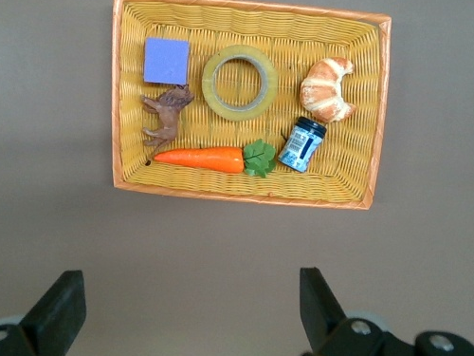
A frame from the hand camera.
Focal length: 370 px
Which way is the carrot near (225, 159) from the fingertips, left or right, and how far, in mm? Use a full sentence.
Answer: The horizontal offset in the image from the tool tip to the carrot near (225, 159) is 27 mm right.
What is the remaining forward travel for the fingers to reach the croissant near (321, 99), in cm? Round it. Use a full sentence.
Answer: The forward distance from the fingertips along the gripper's axis to the croissant near (321, 99) is 39 cm.
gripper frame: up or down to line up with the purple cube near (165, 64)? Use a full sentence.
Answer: For pointing at the purple cube near (165, 64), the required vertical shift in the gripper frame is up.
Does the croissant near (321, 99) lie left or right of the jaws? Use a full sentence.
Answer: Horizontally, the croissant near (321, 99) is offset from the gripper to the right.
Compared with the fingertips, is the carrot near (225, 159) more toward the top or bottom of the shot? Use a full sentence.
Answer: The carrot near (225, 159) is nearer the top of the shot than the fingertips.
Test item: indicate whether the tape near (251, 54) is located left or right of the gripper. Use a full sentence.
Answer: The tape near (251, 54) is positioned to the gripper's right.
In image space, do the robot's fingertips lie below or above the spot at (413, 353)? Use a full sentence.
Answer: The robot's fingertips appear above the spot at (413, 353) in the picture.
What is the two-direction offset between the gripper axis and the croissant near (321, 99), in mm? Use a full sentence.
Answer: To line the gripper up with the croissant near (321, 99) in its own frame, it should move 169 mm right and 77 mm up.
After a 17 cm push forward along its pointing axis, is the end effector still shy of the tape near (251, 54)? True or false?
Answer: True
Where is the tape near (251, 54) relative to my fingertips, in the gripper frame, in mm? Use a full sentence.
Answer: The hand-frame displacement from the fingertips to the tape near (251, 54) is 66 mm right, 143 mm up and 404 mm forward.
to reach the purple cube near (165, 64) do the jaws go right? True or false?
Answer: False
